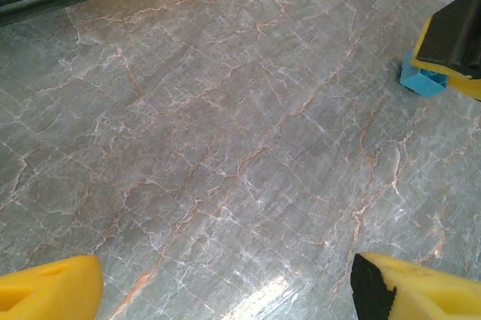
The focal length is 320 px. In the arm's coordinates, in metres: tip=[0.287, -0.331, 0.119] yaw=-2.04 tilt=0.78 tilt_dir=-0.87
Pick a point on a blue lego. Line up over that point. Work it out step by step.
Blue lego: at (428, 83)
Going straight down, the gripper lands at: (163, 253)
Gap right in the image ≈ 0.219 m
Gap up in the image ≈ 0.134 m
Image right, in the arm's axes = (cos(yaw), sin(yaw)) = (cos(-2.04), sin(-2.04)) = (-0.452, -0.892)
Image up, in the arm's axes = (-sin(yaw), cos(yaw)) = (0.892, -0.452)
Move = gap right * image right + gap up * image up = 0.219 * (-0.452, -0.892) + 0.134 * (0.892, -0.452) = (0.021, -0.256) m
Target = tip + move = (0.287, -0.331) + (0.021, -0.256) = (0.308, -0.587) m
Distance to move = sqrt(0.021^2 + (-0.256)^2) = 0.257 m
Lined up to begin with (within 0.02 m)? 0.257 >= 0.02, so no
